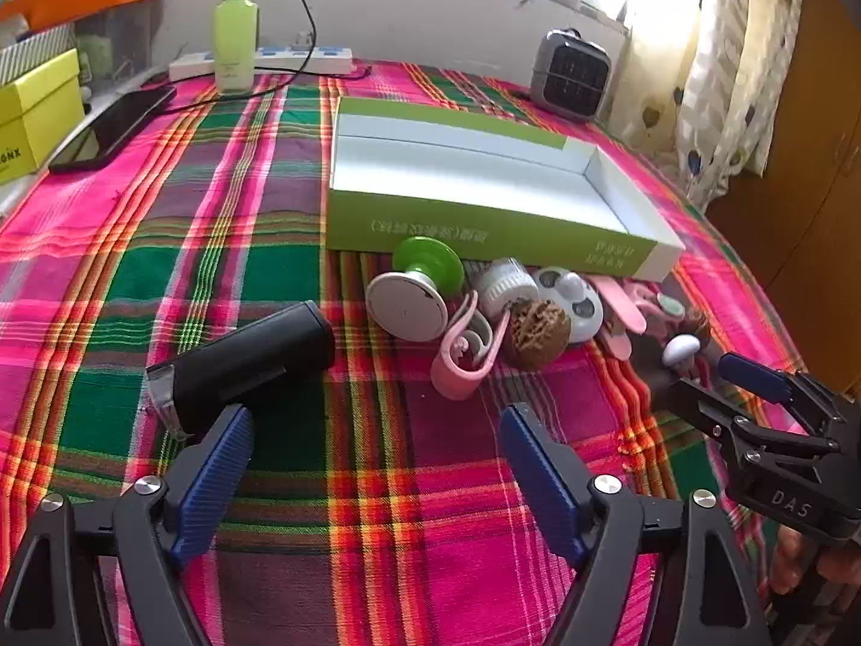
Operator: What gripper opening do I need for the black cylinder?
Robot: Somewhere near 0.9 inches.
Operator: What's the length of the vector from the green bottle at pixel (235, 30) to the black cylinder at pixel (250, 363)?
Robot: ~14.5 inches
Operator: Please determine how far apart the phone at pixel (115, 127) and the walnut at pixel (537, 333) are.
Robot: I'd say 14.8 inches.
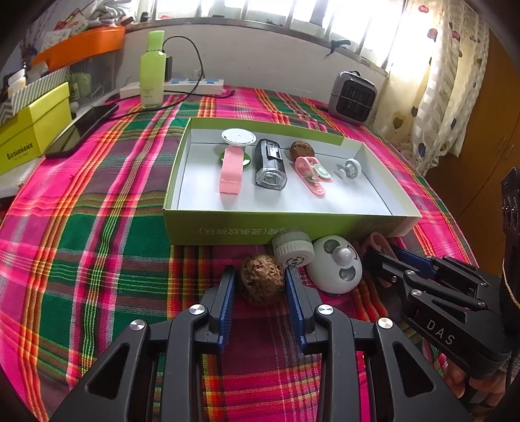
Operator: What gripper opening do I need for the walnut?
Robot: Somewhere near 0.9 inches.
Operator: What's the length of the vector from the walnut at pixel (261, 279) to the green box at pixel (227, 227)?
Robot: ~1.5 inches
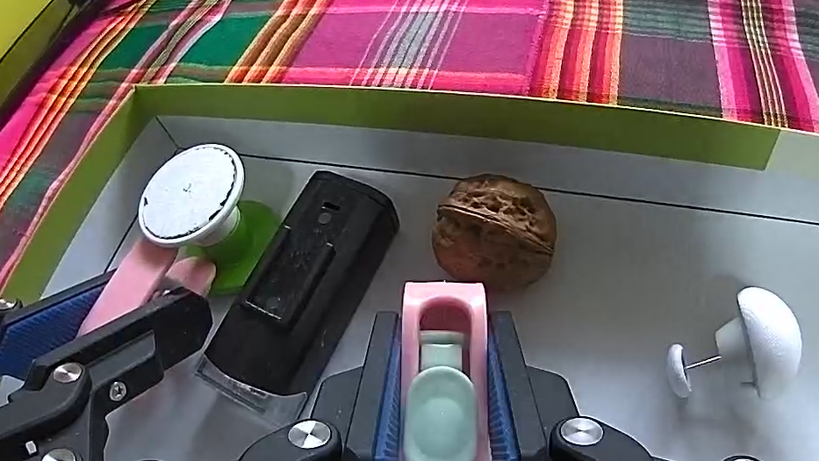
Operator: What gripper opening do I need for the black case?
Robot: Somewhere near 1.1 inches.
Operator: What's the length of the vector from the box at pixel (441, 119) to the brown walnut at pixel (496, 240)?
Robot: ~1.5 inches
